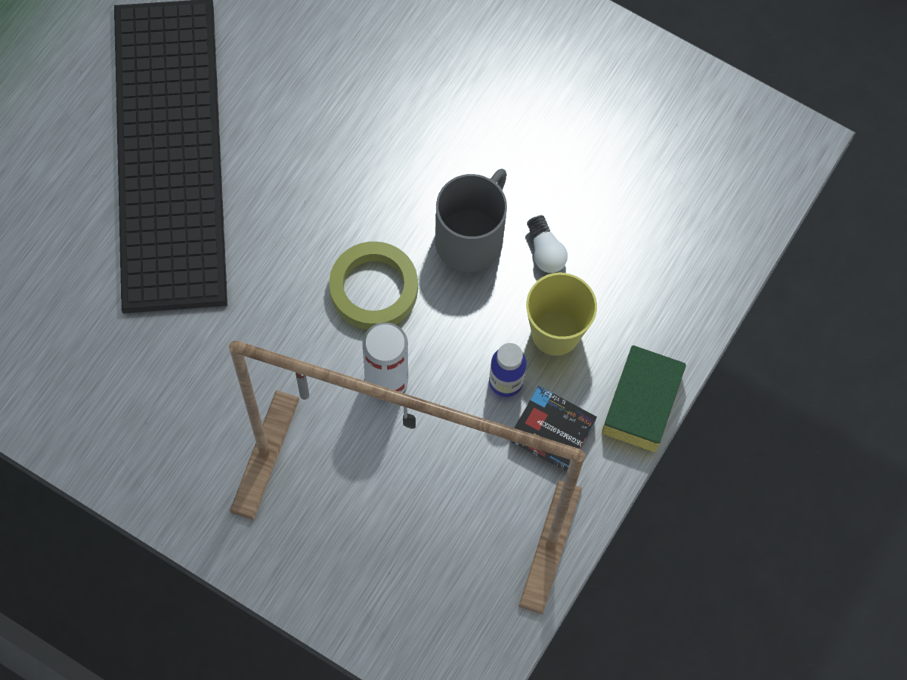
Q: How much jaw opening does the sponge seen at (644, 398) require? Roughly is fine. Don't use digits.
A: seven centimetres
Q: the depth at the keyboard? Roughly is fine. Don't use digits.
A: two hundred twenty-five centimetres
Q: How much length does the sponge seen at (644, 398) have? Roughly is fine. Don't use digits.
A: eleven centimetres
